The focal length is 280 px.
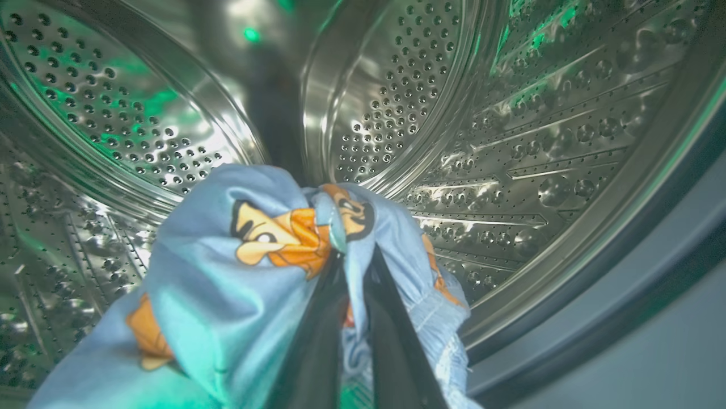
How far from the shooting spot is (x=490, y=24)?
278 millimetres

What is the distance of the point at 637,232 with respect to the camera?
105mm

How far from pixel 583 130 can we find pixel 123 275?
434 millimetres

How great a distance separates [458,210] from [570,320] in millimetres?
198

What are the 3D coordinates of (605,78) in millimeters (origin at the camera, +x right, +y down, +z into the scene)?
(178, -85, 196)

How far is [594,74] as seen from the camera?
20.3 centimetres

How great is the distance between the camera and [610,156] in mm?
188

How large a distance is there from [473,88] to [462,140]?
5.9 cm

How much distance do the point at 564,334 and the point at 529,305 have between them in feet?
0.065

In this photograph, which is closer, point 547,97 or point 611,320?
point 611,320

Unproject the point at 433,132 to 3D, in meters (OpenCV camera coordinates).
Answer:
(0.091, -0.079, 0.355)

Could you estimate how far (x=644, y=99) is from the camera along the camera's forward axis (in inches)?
6.82

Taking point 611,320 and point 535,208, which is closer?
point 611,320

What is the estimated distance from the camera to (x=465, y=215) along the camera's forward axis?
0.303 metres

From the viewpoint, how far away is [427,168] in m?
0.367

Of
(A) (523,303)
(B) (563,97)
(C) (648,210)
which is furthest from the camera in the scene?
(B) (563,97)

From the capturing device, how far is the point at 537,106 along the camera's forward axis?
250 mm

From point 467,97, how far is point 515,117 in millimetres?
70

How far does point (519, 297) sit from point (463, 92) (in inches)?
9.94

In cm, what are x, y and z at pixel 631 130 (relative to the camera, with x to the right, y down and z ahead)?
(18.1, -4.3, 17.9)

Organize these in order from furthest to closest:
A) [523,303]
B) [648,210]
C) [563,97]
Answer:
[563,97]
[523,303]
[648,210]

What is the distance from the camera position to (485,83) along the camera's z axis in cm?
30.4

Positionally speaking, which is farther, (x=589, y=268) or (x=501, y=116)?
(x=501, y=116)
